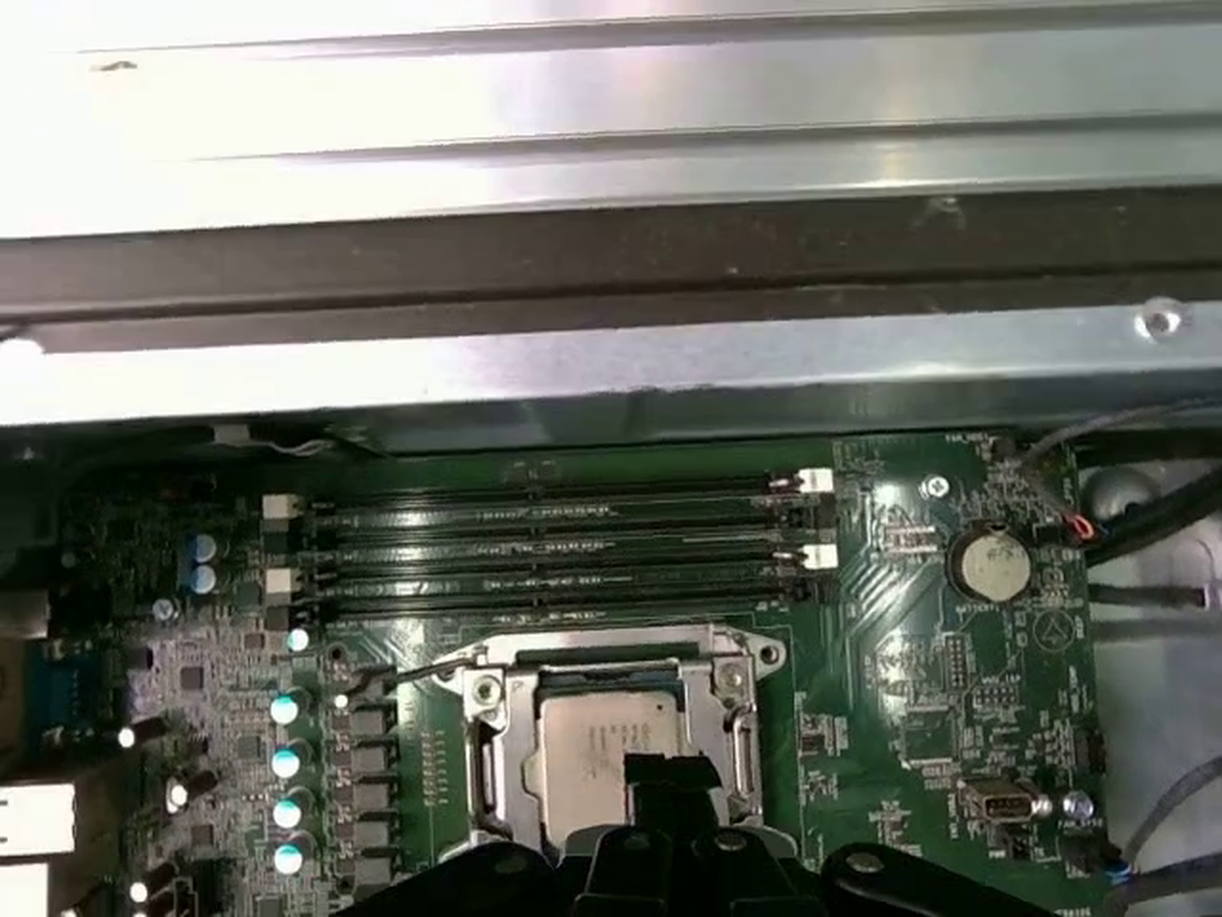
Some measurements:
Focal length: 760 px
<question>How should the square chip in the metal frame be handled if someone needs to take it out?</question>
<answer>Release the metal frame first, then lift the chip straight up by its edges without touching the contacts underneath.</answer>
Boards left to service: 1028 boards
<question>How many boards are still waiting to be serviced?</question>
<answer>There are 1028 boards left to service.</answer>
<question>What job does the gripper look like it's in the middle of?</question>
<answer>It seems to be working on the inside of a computer, with its jaws over the processor.</answer>
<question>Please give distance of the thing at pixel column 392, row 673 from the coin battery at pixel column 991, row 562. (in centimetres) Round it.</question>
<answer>18</answer>
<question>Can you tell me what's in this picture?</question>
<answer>A dark gripper reaches over a green circuit board inside a metal case, with memory slots, a silver round cell and various cables around it.</answer>
